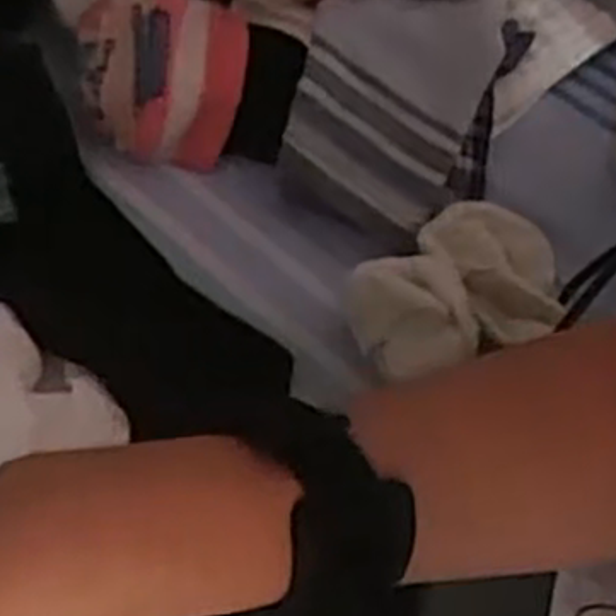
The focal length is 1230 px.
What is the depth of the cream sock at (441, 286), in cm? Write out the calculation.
Edge pixels: (347, 321), (553, 252)
Real size ≈ 9.7 cm
Apparent size = √((553 − 347)² + (321 − 252)²) = 217 px
Depth = focal length × real size ÷ apparent size = 1230 × 9.7 ÷ 217 = 55.0 cm
